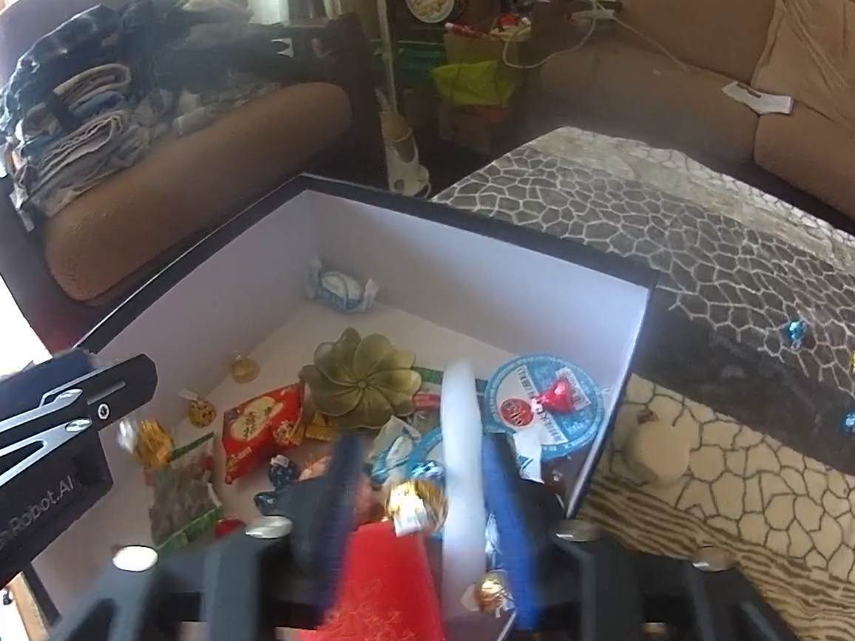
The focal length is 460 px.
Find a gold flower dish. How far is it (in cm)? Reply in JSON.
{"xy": [359, 381], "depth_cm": 32.4}
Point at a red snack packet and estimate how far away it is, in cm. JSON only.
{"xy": [259, 429], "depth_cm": 28.0}
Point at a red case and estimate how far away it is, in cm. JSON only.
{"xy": [377, 625], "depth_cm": 15.2}
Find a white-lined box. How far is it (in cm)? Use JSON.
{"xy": [492, 270], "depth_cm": 31.1}
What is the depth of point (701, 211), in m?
0.497
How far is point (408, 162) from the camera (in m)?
1.310
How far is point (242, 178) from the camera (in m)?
0.772
